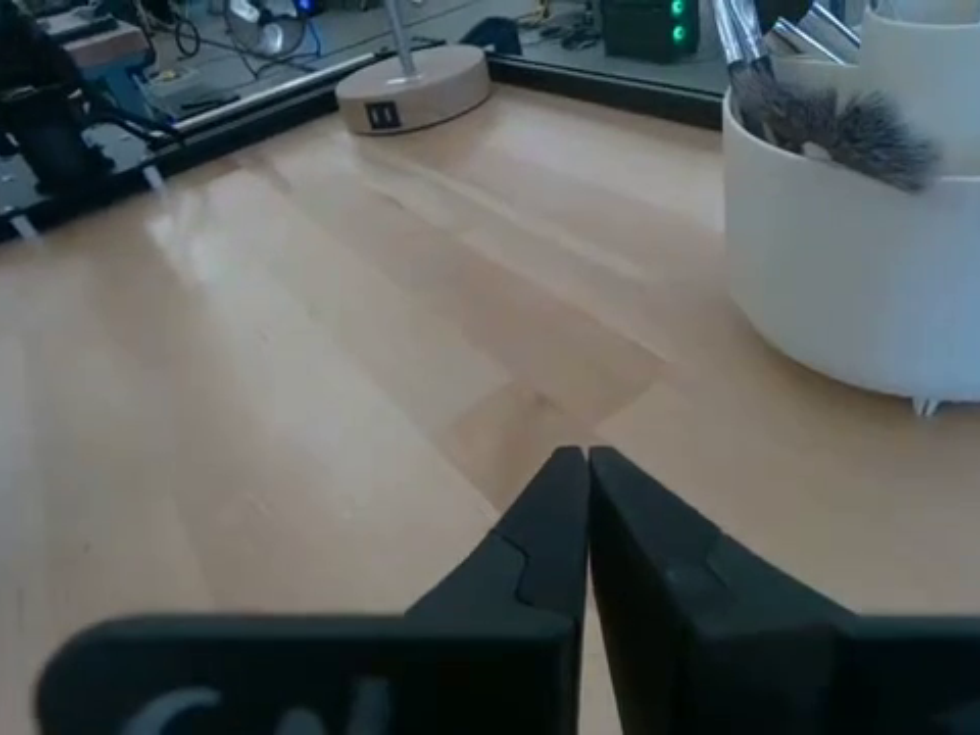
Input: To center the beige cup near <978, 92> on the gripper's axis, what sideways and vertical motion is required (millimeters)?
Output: 99 mm right and 62 mm up.
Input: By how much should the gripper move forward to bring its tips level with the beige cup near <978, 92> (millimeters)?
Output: 79 mm.
